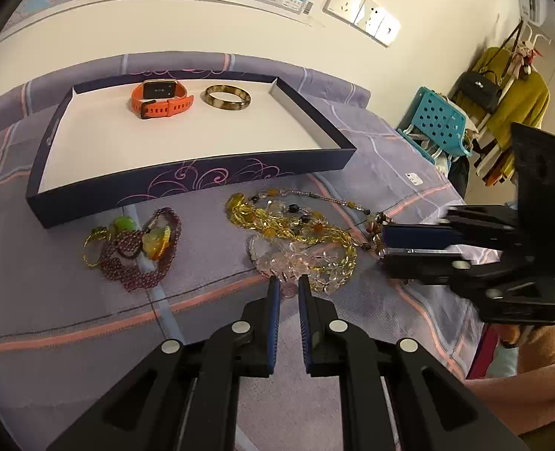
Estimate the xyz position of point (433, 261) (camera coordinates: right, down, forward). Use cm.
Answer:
(9.2, 2.1, 11.2)

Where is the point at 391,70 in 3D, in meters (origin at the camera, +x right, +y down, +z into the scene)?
(0.332, -0.461, 0.502)

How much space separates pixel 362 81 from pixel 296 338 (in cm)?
63.1

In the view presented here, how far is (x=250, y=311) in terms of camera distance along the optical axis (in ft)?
0.30

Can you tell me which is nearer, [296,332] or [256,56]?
[296,332]

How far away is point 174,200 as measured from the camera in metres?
0.15

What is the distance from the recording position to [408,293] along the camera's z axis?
169mm

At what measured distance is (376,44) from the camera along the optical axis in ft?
1.32

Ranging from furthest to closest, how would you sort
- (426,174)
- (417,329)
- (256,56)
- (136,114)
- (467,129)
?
1. (467,129)
2. (426,174)
3. (256,56)
4. (136,114)
5. (417,329)

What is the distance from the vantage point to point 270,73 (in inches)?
13.71

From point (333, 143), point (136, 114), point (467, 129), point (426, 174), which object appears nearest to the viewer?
point (136, 114)

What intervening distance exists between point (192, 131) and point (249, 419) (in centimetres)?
23.1

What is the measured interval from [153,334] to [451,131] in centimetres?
95.0

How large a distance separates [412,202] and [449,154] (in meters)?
0.75

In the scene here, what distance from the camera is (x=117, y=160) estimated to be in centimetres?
14.9

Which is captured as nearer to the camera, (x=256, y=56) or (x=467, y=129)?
(x=256, y=56)

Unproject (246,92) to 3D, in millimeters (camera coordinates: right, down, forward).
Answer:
(-43, -179, 271)

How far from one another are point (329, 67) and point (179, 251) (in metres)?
0.50

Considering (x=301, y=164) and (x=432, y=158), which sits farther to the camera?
(x=432, y=158)

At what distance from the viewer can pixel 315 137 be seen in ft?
0.89

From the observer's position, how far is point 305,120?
280 millimetres

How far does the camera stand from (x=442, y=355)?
13.8 cm

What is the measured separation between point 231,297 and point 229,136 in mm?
158
